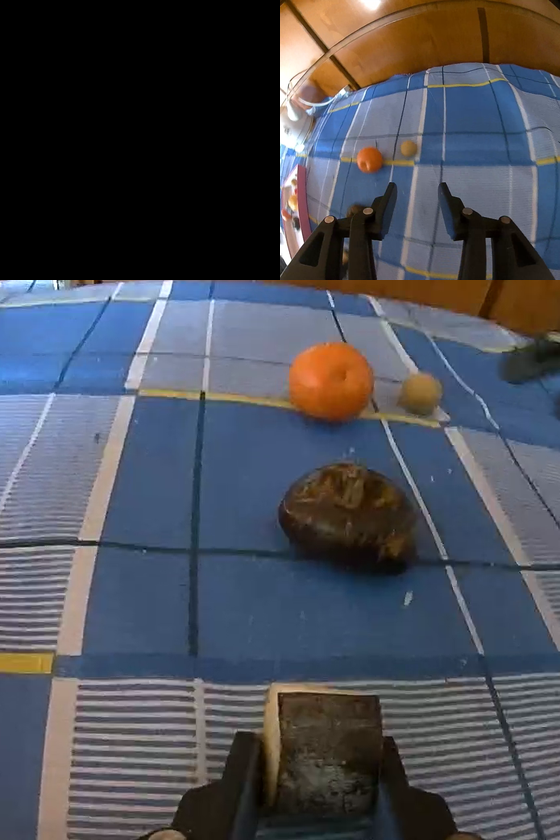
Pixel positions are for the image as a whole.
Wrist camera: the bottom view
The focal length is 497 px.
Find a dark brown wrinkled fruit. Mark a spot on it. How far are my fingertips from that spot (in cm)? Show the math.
Where the fingertips would meet: pixel (310, 749), depth ~ 13.1 cm
Dark brown wrinkled fruit: pixel (350, 516), depth ~ 16.1 cm
Forward = object depth - fingertip depth = 16.1 - 13.1 = 3.0 cm
Right of the fingertips ~ 1.3 cm
Down from the fingertips ~ -6.9 cm
Straight-line distance = sqrt(forward**2 + right**2 + down**2) = sqrt(3.0**2 + 1.3**2 + (-6.9)**2) = 7.6 cm
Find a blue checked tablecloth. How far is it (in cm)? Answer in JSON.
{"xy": [122, 607], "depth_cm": 14.6}
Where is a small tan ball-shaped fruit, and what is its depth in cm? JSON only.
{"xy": [420, 392], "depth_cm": 25.5}
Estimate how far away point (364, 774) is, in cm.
10.1
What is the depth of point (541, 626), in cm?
17.9
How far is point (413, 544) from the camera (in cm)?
17.2
